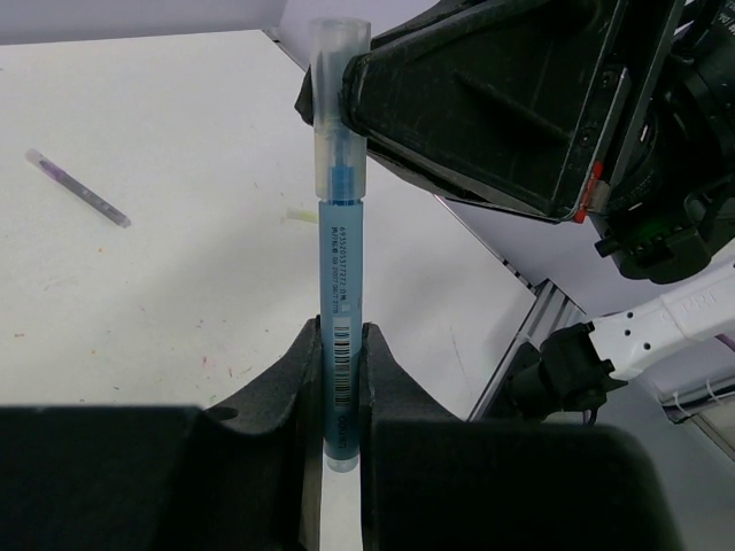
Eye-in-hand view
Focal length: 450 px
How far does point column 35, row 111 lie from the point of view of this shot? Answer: 49.1 cm
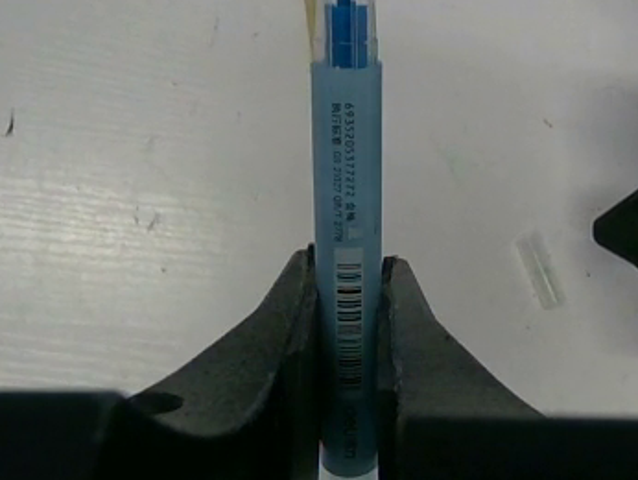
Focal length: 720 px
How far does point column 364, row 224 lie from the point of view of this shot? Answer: 11.6 cm
